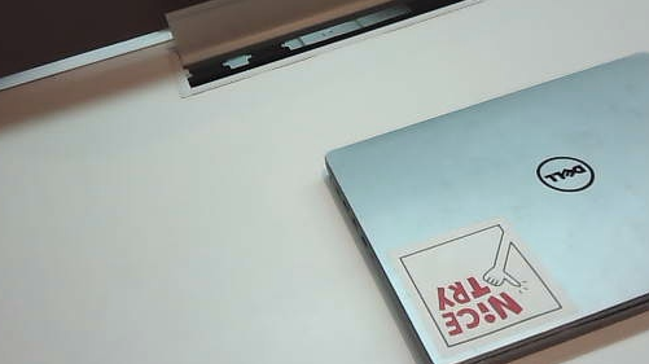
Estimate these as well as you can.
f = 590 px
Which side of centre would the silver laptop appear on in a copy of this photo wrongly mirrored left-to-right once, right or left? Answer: left
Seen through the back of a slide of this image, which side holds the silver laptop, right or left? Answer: left
